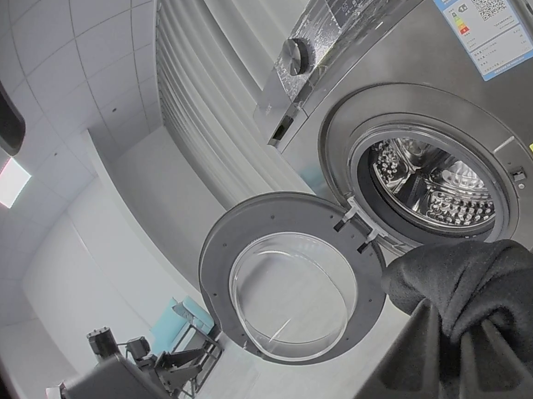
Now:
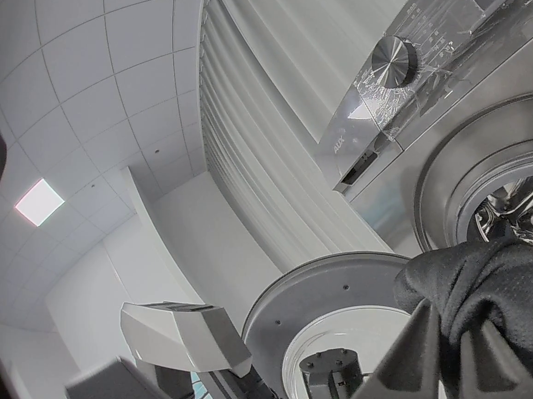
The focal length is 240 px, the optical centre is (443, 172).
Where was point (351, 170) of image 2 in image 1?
[278, 129]
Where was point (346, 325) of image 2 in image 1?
[273, 247]
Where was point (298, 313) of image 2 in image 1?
[239, 239]
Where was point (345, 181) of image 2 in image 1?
[275, 138]
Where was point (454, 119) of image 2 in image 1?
[335, 98]
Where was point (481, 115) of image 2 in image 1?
[351, 96]
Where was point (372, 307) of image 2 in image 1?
[292, 234]
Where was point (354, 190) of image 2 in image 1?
[282, 144]
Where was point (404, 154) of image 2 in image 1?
[309, 120]
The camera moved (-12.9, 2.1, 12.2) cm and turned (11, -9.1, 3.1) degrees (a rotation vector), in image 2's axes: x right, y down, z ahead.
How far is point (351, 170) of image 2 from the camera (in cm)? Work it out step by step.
Same point in image 1: (278, 129)
Lens distortion: too large to triangulate
Estimated depth: about 38.6 cm
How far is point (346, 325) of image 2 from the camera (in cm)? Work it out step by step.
Same point in image 1: (273, 247)
Lens distortion: too large to triangulate
Estimated depth: about 32.4 cm
